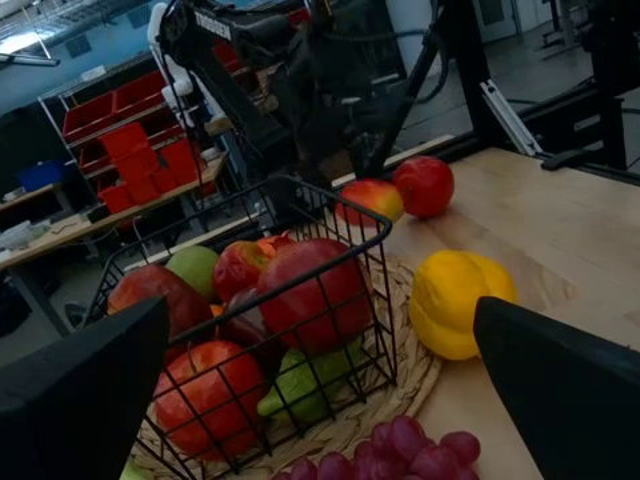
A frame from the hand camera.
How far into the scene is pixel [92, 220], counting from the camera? Its depth is about 2.243 m.
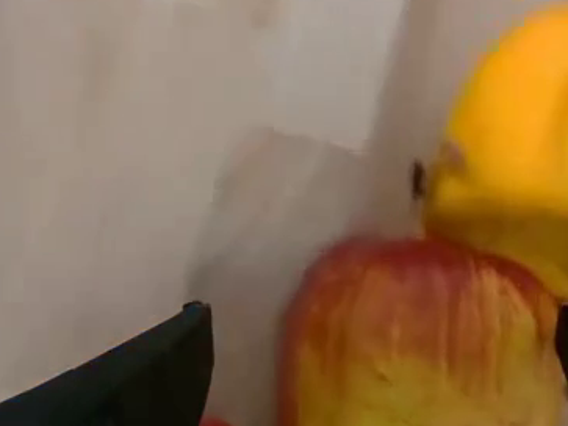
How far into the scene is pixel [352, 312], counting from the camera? Its depth is about 0.107 m.
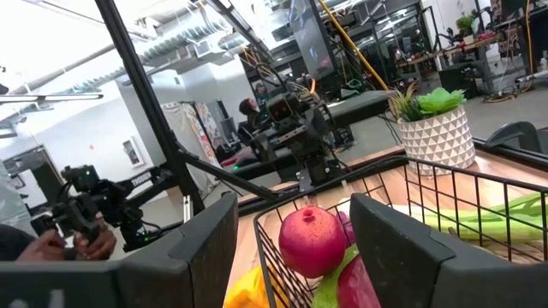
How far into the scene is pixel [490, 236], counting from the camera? Its depth is about 0.321 m.
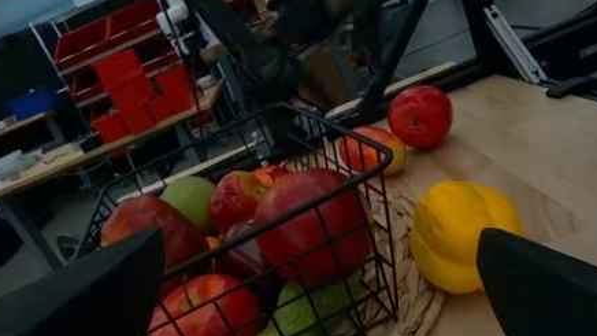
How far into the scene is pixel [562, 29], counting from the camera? Its depth is about 0.763 m.
